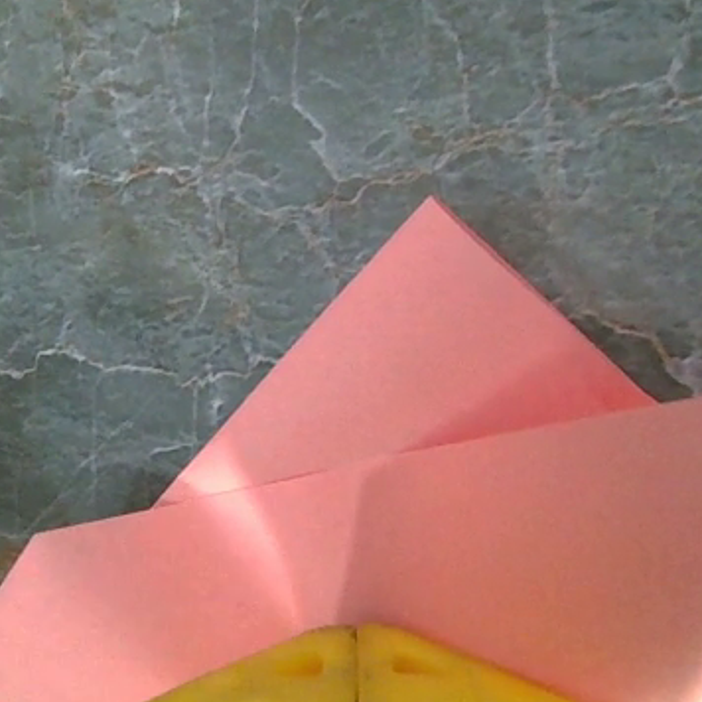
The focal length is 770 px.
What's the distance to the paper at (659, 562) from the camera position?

around 0.070 meters

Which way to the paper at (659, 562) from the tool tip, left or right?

right

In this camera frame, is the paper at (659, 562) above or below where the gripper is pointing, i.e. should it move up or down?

up

